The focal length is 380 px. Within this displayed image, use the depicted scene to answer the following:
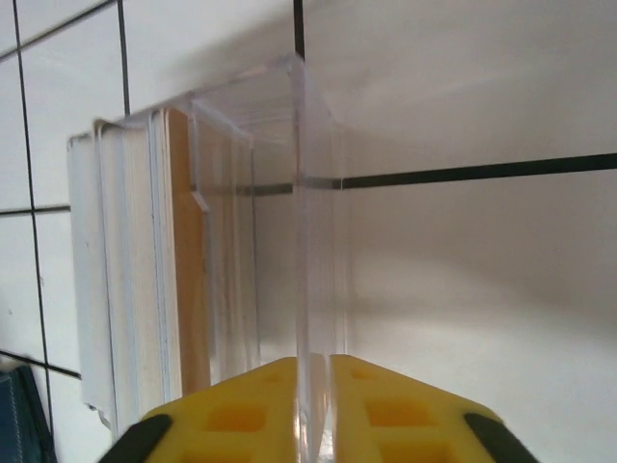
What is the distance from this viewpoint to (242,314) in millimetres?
141

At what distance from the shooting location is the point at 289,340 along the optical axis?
0.484ft

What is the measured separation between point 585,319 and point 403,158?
6.8 cm

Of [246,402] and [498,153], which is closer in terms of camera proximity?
[246,402]

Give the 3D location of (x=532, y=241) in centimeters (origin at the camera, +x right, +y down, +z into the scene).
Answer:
(6.3, 0.2, 10.6)

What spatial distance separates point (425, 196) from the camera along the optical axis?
0.391 feet

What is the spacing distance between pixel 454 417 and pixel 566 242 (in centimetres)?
6.7

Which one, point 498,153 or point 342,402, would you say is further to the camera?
point 498,153

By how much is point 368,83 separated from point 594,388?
110 mm

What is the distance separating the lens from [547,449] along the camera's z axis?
108 mm

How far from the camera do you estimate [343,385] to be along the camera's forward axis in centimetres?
7.3

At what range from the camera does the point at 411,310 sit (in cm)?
12.4

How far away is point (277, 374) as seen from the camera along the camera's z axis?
0.08 m

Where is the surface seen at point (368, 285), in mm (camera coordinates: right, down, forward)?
(21, 17, 131)

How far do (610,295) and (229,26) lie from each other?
0.16 meters

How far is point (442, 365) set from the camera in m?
0.12

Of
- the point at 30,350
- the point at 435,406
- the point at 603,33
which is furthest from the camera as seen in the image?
the point at 30,350
